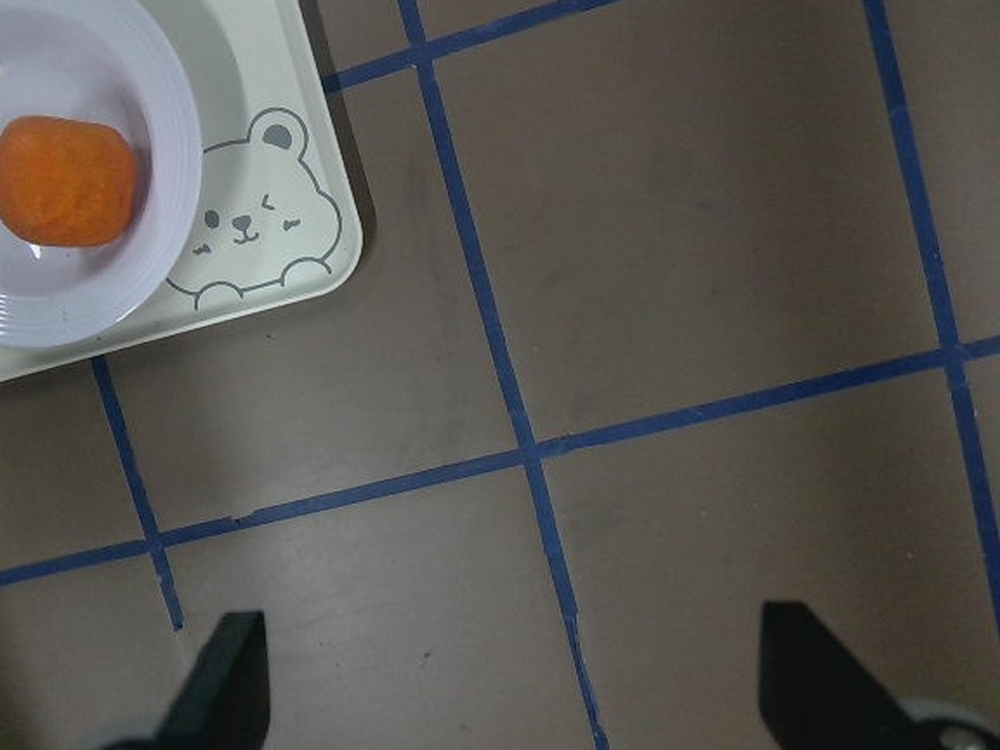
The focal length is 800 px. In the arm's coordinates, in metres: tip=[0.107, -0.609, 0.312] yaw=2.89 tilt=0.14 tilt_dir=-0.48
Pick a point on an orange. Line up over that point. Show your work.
Orange: at (65, 172)
Going straight down, the gripper lands at: (546, 400)
Gap right in the image ≈ -0.248 m
Gap up in the image ≈ 0.130 m
Image right, in the arm's axes = (cos(yaw), sin(yaw)) = (cos(2.89), sin(2.89)) = (-0.969, 0.249)
Image up, in the arm's axes = (-sin(yaw), cos(yaw)) = (-0.249, -0.969)
Move = gap right * image right + gap up * image up = -0.248 * (-0.969, 0.249) + 0.130 * (-0.249, -0.969) = (0.208, -0.188) m
Target = tip + move = (0.107, -0.609) + (0.208, -0.188) = (0.315, -0.797) m
Distance to move = sqrt(0.208^2 + (-0.188)^2) = 0.280 m
Lined up before the move (within 0.02 m)? 0.280 >= 0.02, so no
